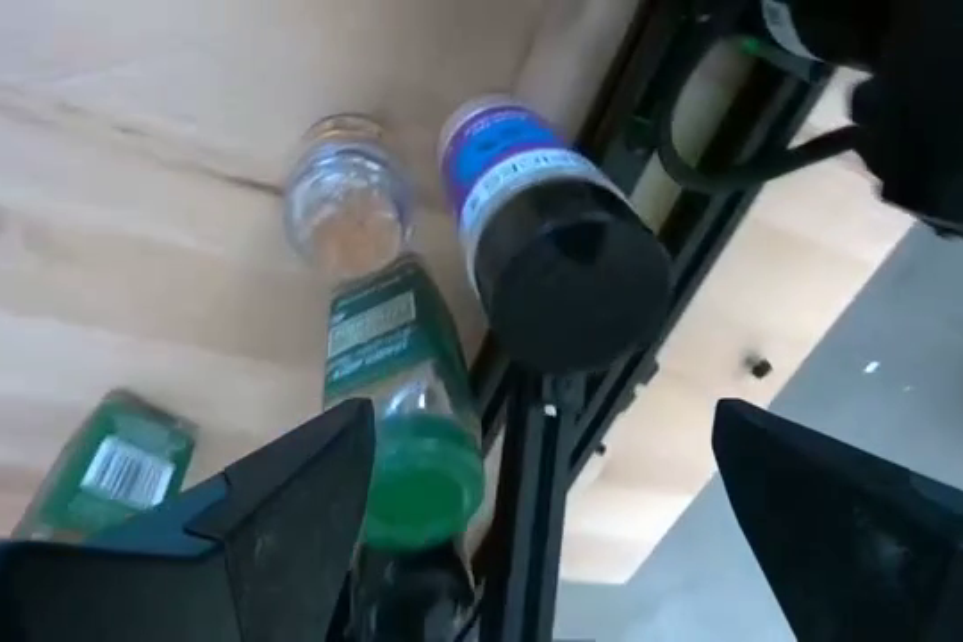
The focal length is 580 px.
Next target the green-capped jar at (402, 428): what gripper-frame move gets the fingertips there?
left 1.5 inches, down 1.5 inches, forward 2.4 inches

